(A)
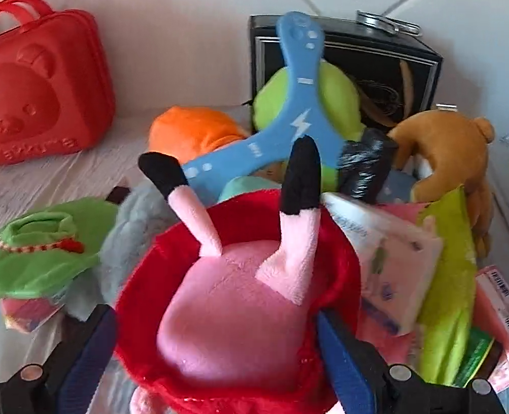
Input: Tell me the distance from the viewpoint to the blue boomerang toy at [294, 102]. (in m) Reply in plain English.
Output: Judging by eye, the blue boomerang toy at [294, 102] is 0.309 m from the camera.
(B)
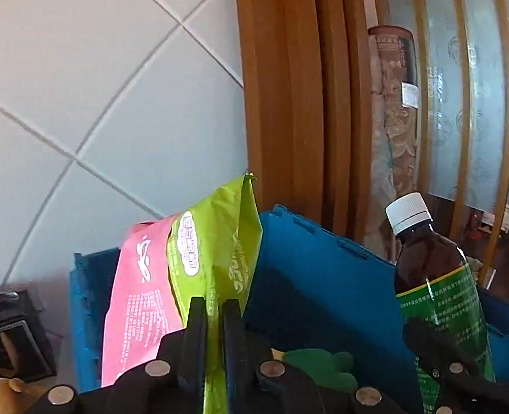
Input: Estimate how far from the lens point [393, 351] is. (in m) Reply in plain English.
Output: The camera is separated from point [393, 351] by 0.393 m.
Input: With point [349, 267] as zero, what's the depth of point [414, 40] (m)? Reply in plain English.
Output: The extra depth of point [414, 40] over point [349, 267] is 0.695 m.
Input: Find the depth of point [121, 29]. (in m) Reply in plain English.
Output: From the lens, point [121, 29] is about 0.592 m away.
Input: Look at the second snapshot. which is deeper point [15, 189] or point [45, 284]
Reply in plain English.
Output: Of the pair point [15, 189] and point [45, 284], the one farther out is point [45, 284].
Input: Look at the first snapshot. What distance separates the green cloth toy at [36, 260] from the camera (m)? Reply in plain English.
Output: The depth of the green cloth toy at [36, 260] is 0.231 m.
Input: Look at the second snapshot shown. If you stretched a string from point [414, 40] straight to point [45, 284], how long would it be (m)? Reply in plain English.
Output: The distance of point [414, 40] from point [45, 284] is about 1.674 m.
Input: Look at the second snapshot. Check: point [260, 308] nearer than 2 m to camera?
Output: yes
